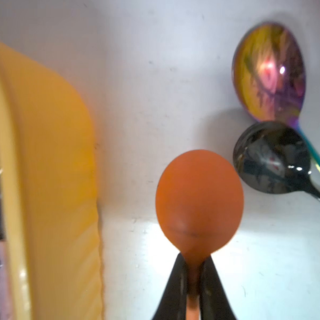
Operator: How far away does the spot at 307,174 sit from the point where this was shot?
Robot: Depth: 8 cm.
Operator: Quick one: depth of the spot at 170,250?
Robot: Maybe 13 cm.
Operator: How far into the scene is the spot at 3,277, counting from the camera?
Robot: Depth: 12 cm.
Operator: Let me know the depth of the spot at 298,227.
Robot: The spot at 298,227 sits about 10 cm away.
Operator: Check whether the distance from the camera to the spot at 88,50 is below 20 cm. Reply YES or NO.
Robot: YES
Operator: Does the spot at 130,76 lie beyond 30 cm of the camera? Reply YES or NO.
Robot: NO
